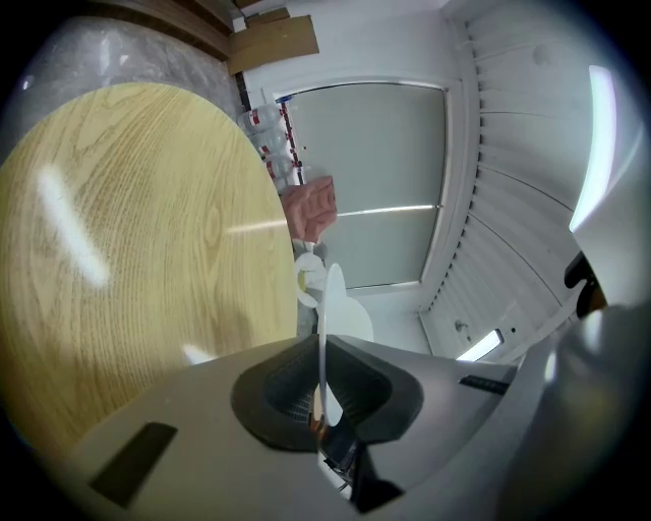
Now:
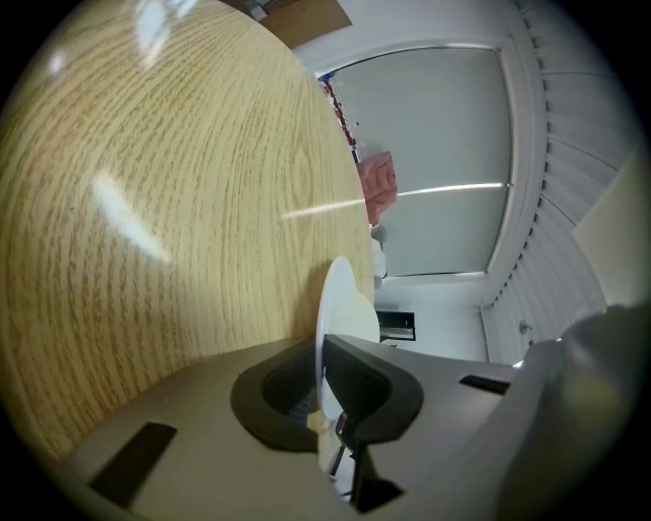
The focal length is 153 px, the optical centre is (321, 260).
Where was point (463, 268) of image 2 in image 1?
[399, 279]
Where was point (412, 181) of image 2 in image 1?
[353, 202]
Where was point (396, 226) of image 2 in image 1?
[336, 243]
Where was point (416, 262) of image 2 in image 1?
[356, 275]
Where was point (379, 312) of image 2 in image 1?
hidden
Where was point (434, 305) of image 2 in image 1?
[377, 314]
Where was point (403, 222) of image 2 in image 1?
[343, 239]
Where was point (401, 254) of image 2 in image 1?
[342, 269]
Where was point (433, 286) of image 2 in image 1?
[374, 296]
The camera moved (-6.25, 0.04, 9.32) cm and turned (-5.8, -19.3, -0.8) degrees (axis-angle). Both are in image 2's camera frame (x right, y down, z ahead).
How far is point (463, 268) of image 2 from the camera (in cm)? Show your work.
In image 1: (399, 279)
Lens distortion: too large to triangulate
Depth ≈ 226.4 cm
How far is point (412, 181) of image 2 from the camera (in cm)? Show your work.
In image 1: (353, 202)
Lens distortion: too large to triangulate
Depth ≈ 168.5 cm
